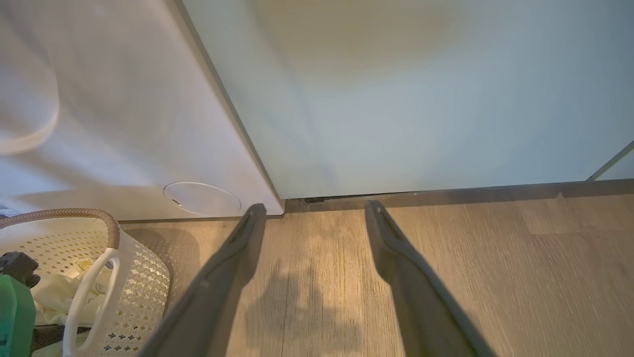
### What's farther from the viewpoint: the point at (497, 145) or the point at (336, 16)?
It would be the point at (497, 145).

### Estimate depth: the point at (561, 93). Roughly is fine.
The depth is 0.19 metres.

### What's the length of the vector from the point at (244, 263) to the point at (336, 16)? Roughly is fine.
Roughly 0.15 metres in a straight line.

